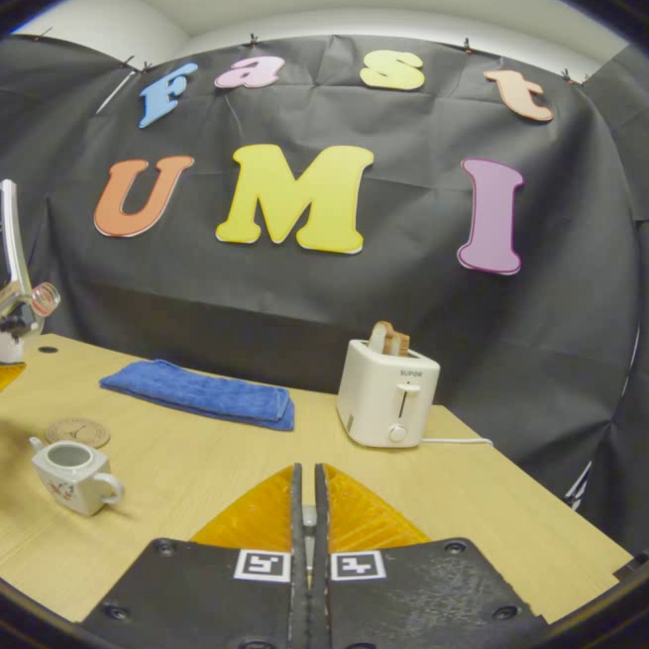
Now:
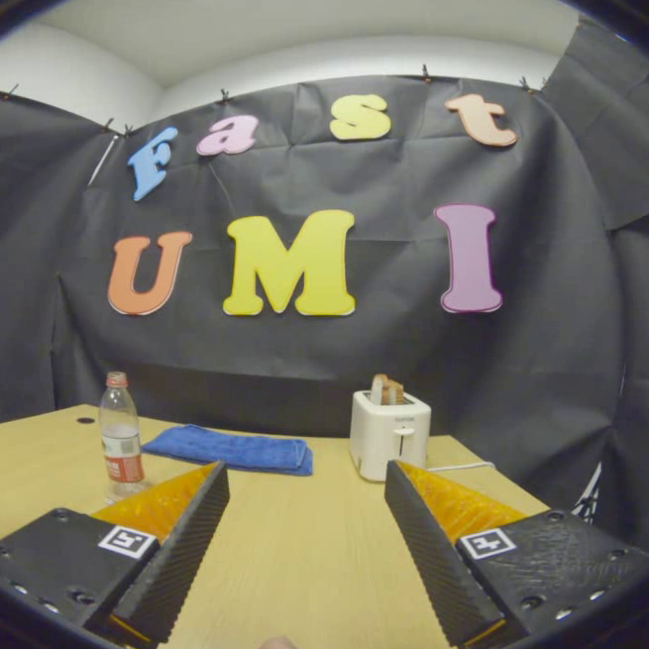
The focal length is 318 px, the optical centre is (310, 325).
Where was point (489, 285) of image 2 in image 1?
[510, 248]
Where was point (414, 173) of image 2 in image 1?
[442, 127]
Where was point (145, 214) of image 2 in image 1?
[148, 139]
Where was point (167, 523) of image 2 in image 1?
on the gripper
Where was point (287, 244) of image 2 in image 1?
[297, 173]
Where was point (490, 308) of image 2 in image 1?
[508, 271]
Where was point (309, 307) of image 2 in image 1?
[312, 240]
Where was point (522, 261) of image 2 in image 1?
[544, 232]
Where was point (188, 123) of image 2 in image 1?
[210, 61]
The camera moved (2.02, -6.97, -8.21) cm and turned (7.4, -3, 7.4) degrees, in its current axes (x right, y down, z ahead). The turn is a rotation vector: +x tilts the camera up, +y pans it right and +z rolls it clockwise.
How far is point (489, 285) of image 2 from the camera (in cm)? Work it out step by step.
Same point in image 1: (510, 248)
Lens distortion: too large to triangulate
Depth by eye ≈ 67.7 cm
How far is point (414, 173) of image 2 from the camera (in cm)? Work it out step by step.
Same point in image 1: (442, 127)
Lens distortion: too large to triangulate
Depth by eye ≈ 77.8 cm
